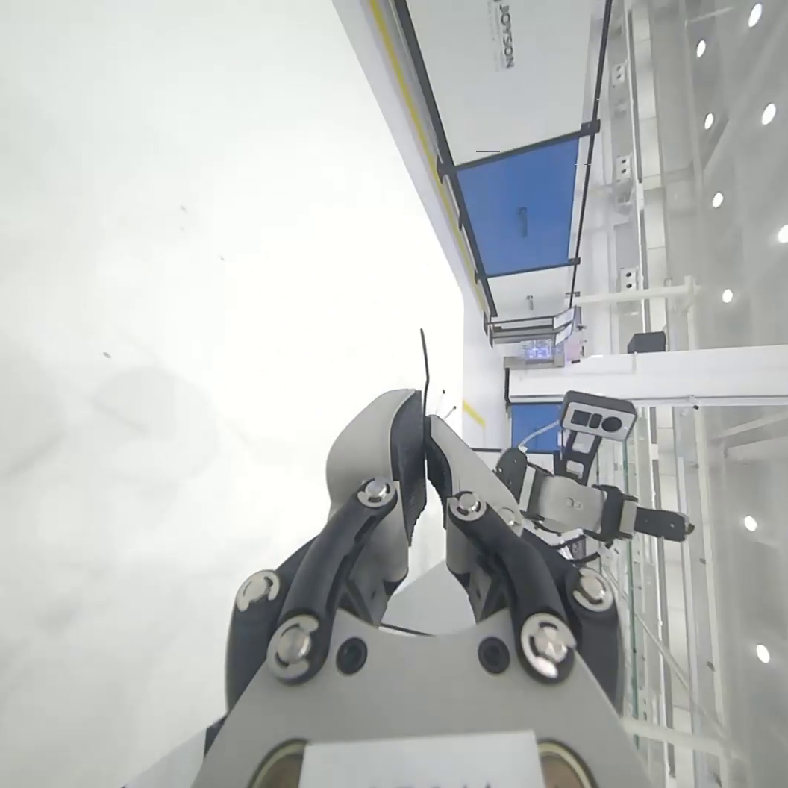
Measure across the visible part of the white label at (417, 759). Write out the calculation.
True size ~ 3.2 cm
Edges: (304, 759), (538, 759)
Size in pixels = 538 - 304 = 234 px
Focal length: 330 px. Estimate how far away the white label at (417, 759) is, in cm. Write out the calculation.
Distance = focal length * true size / size in pixels = 330 * 3.2 / 234 = 4.5 cm
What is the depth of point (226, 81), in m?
0.205
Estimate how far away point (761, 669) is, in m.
3.314
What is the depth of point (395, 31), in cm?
173.3
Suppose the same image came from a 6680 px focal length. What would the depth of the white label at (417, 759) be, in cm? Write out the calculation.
Distance = focal length * true size / size in pixels = 6680 * 3.2 / 234 = 91.4 cm
